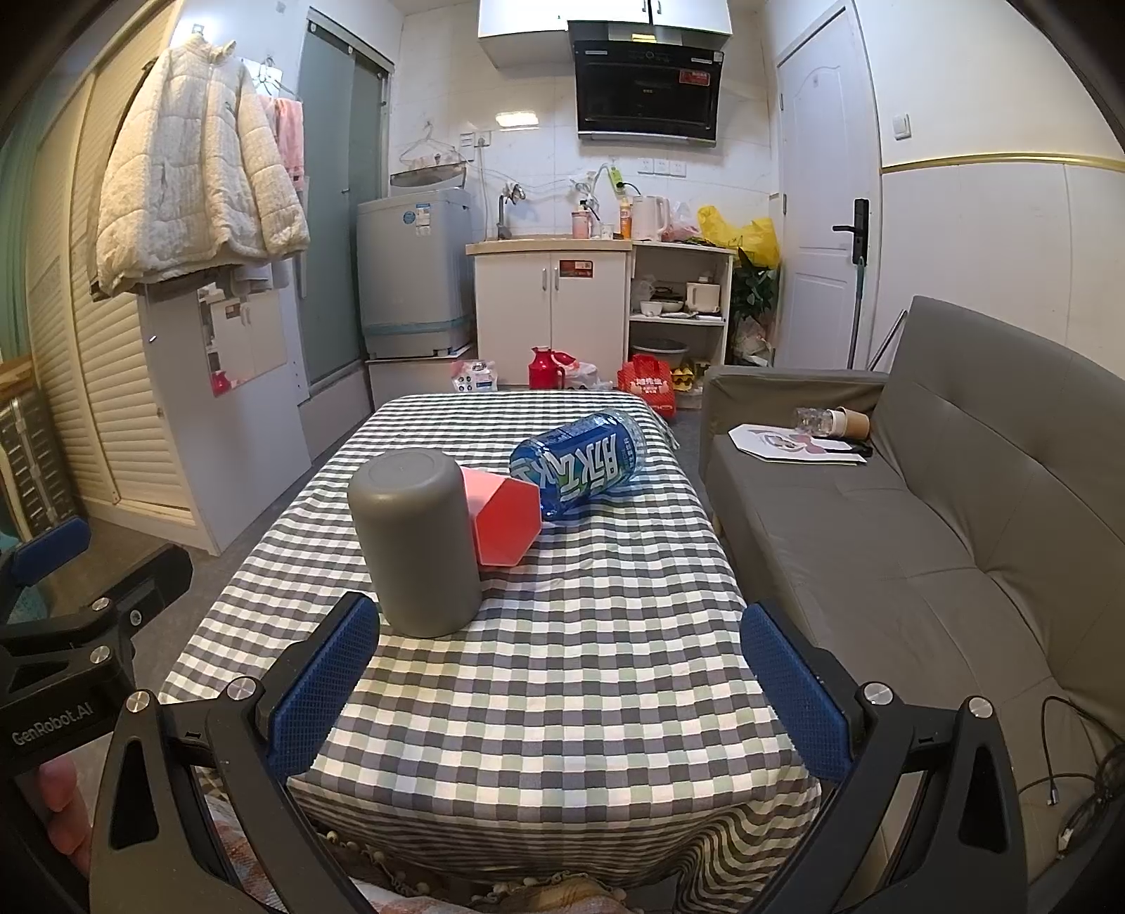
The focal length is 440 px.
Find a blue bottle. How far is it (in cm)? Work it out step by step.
Location: (579, 464)
Edge pixels: (561, 426), (598, 494)
Size in the image = sqrt((598 - 561)**2 + (494 - 426)**2) = 77 px
True size ~ 6.5 cm
Distance = focal length * true size / size in the image = 440 * 6.5 / 77 = 37.1 cm
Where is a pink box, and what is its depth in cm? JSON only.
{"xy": [503, 517], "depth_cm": 29.3}
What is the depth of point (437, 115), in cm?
175.8
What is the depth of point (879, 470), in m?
0.864
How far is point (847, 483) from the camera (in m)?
0.815
